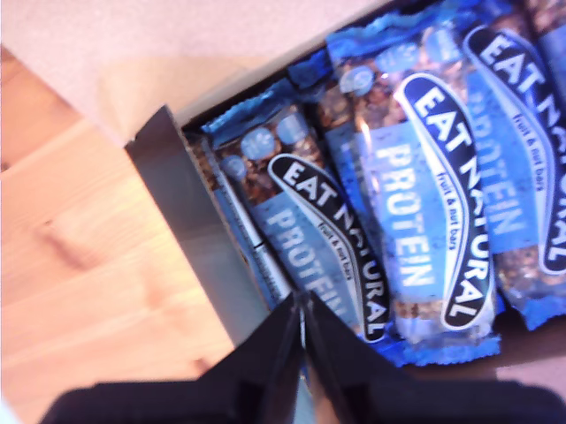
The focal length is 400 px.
What's the depth to the bars near (416, 202)?
Answer:
~5.5 in
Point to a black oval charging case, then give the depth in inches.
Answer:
I can't answer that: there isn't a black oval charging case in the photo.
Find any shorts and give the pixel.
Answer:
I don't see the shorts anywhere in the frame.
